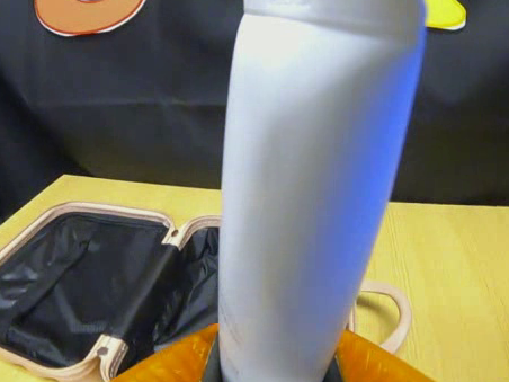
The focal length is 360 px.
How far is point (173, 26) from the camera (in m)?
0.505
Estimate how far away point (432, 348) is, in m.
0.331
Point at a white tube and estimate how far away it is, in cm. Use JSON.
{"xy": [332, 36], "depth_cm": 5.9}
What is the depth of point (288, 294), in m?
0.082
